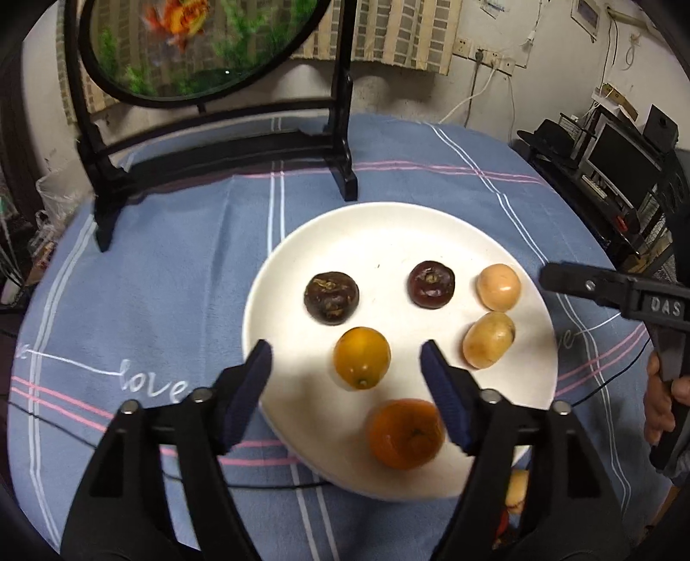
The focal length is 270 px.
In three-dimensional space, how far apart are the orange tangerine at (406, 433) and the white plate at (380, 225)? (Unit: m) 0.189
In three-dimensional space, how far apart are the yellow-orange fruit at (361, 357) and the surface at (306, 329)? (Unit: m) 0.062
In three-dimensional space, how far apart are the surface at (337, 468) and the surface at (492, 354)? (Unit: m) 0.127
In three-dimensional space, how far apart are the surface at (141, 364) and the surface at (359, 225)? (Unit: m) 0.235
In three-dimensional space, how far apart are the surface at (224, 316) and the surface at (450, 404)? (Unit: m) 0.185
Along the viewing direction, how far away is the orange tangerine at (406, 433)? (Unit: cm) 12.2
